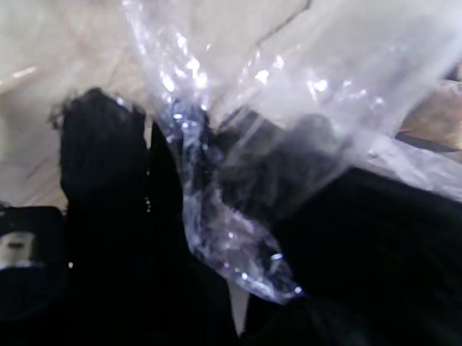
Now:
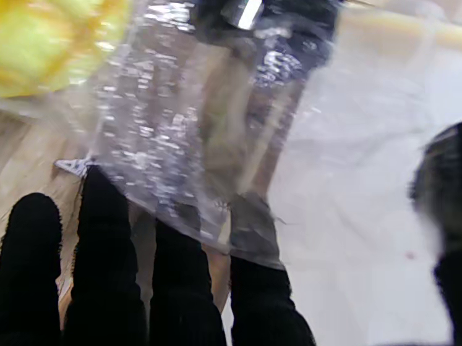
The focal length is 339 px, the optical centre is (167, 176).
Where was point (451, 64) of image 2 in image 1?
out of view
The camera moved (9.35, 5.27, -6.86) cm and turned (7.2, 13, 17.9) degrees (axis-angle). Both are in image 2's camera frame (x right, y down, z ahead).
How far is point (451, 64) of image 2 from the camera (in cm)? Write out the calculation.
Same point in image 1: out of view, so can't triangulate
Depth by eye ≈ 77.4 cm
